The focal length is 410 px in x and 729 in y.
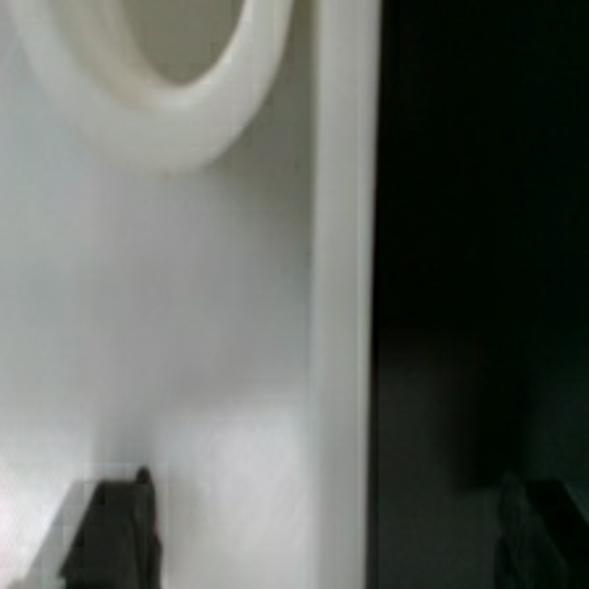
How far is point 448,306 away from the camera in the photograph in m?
0.091

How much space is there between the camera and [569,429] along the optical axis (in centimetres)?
9.7

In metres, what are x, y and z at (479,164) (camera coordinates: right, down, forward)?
(0.038, -0.015, 0.087)

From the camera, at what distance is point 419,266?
90 millimetres

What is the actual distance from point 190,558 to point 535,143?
9.1 cm

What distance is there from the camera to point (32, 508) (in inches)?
3.68

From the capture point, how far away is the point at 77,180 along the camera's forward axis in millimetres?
83

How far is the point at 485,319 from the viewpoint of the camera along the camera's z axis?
0.303 feet

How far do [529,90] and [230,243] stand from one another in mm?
64

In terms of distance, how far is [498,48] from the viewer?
3.29 inches

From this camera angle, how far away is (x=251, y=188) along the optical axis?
0.278 feet

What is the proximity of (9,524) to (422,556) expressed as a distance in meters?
0.096

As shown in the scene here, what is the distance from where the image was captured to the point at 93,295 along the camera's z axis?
0.286 ft

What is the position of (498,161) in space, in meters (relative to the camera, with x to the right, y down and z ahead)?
(0.042, -0.015, 0.087)

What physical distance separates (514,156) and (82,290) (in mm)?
91

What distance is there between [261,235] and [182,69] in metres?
0.024

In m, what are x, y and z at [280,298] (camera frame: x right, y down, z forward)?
(-0.004, 0.001, 0.088)

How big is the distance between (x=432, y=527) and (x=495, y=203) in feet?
0.147
